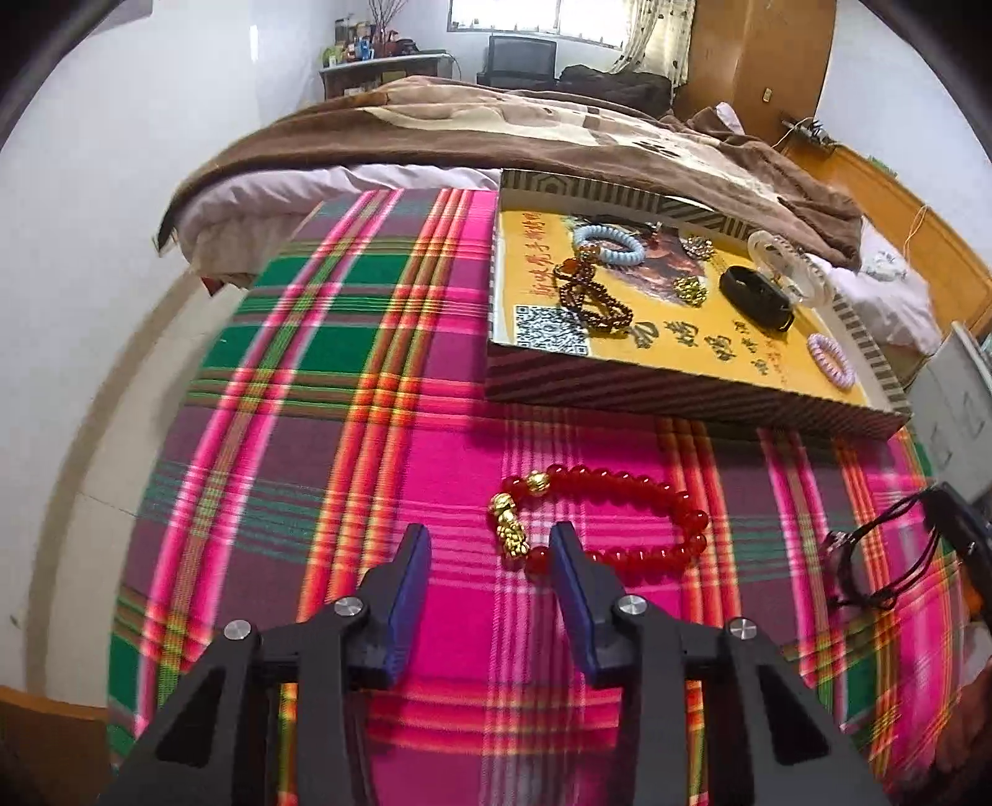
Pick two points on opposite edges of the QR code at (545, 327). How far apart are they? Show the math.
True span ≈ 3.9 cm
Edge pixels: (515, 323), (586, 334)
Span in pixels = √((586 − 515)² + (334 − 323)²) = 72 px
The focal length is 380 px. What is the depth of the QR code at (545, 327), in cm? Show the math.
Distance from the camera = focal length × true span ÷ span in pixels = 380 × 3.9 ÷ 72 = 20.6 cm
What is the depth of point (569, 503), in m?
0.145
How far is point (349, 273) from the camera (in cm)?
22.2
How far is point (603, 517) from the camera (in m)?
0.143
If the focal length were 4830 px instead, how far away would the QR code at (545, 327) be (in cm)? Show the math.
Distance from the camera = focal length × true span ÷ span in pixels = 4830 × 3.9 ÷ 72 = 261.6 cm
